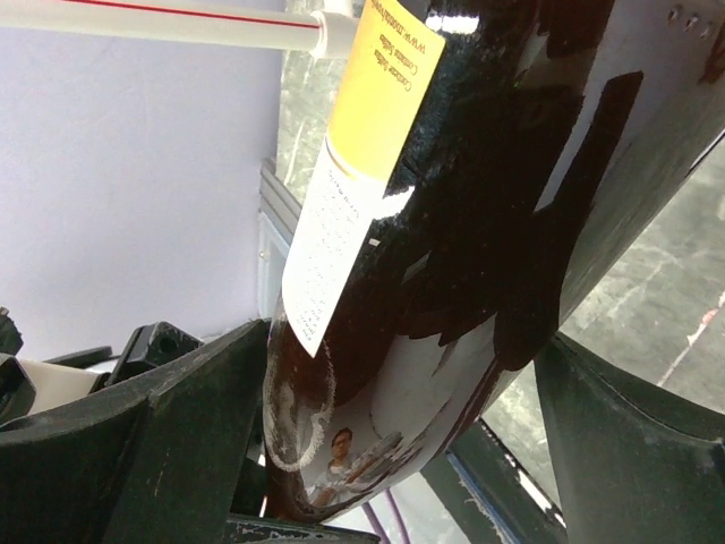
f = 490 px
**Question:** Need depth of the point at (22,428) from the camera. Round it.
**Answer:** Roughly 7 centimeters from the viewpoint.

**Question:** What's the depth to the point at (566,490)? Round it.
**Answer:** 10 centimeters or so.

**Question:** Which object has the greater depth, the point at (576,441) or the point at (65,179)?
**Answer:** The point at (65,179), it's more distant.

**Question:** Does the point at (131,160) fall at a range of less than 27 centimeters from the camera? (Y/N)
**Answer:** N

